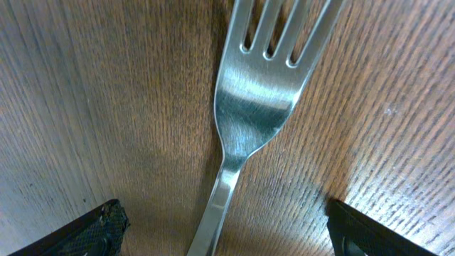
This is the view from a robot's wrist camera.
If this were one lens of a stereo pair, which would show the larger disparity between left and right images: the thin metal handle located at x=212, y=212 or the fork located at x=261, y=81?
The fork
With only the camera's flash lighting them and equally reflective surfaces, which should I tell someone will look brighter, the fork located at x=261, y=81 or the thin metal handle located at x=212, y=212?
The fork
